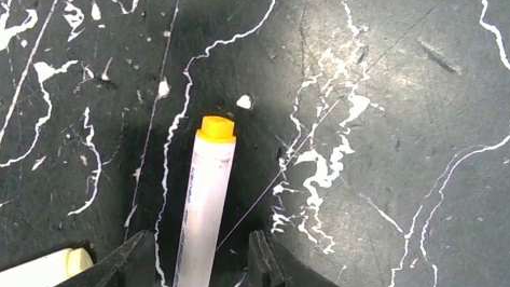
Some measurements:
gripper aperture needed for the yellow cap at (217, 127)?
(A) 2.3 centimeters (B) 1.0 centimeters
B
